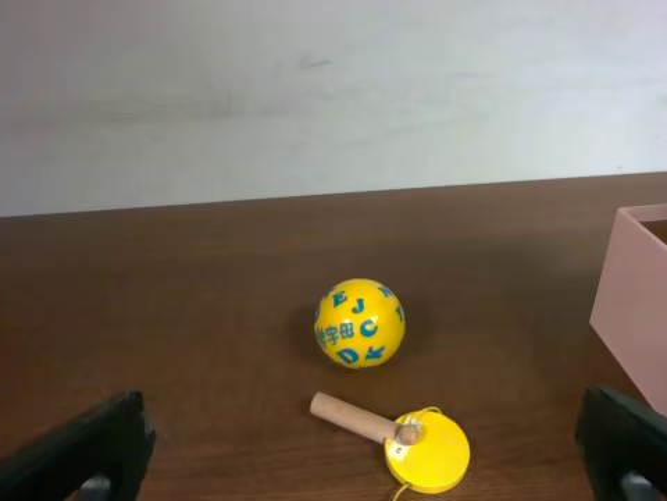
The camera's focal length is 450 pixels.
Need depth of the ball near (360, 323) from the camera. Roughly 30.1cm from the viewpoint.
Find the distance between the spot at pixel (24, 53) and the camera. Around 56.0cm.
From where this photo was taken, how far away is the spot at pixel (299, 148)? 60.5cm or so.
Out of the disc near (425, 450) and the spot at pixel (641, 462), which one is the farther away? Farther: the disc near (425, 450)
